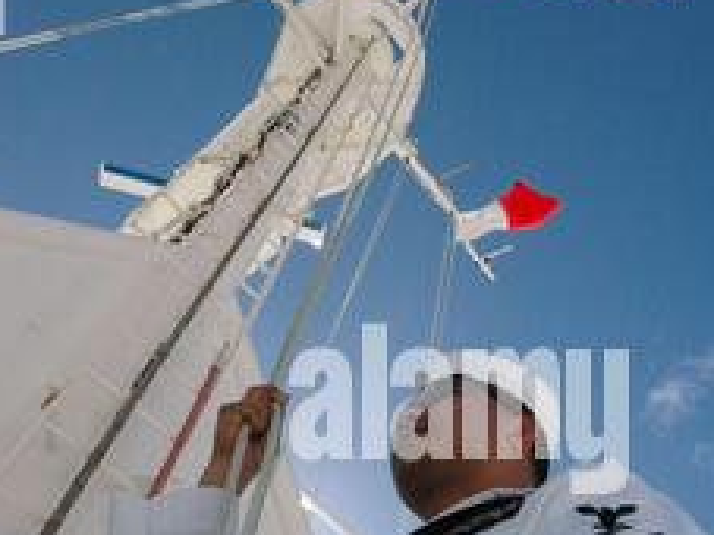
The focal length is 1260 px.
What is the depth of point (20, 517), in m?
2.301
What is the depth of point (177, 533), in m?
1.834
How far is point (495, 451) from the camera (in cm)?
201.2
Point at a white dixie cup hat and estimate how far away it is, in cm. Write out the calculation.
Location: (504, 385)
Edges: (435, 354), (558, 420)
Apparent span = sqrt((558 - 435)^2 + (420 - 354)^2) = 140 px
Physical span ≈ 26.0 cm
Depth = focal length * physical span / apparent span = 1260 * 26.0 / 140 = 234.0 cm
